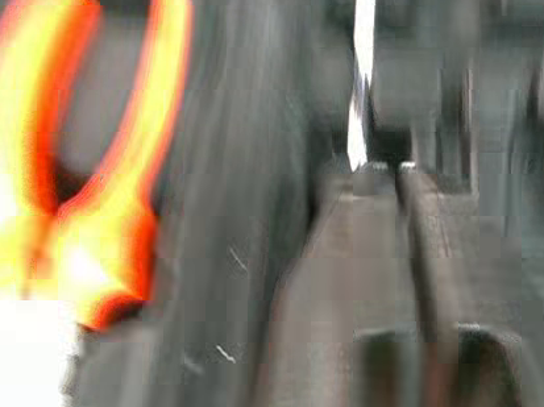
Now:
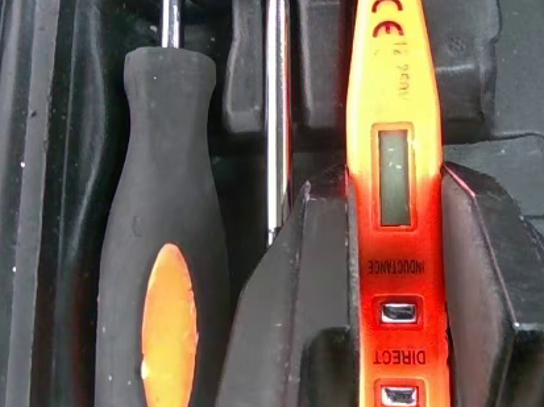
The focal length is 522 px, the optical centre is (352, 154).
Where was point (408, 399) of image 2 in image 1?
out of view
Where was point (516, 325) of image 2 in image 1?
on the gripper
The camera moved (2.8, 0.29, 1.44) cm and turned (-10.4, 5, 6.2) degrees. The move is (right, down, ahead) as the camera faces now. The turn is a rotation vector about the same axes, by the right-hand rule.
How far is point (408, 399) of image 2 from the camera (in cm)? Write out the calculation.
Match in image 1: out of view, so can't triangulate
Estimated depth ≈ 9.0 cm
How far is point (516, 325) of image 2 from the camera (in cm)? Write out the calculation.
Match in image 1: it moves with the camera, so can't triangulate
Estimated depth ≈ 5.9 cm
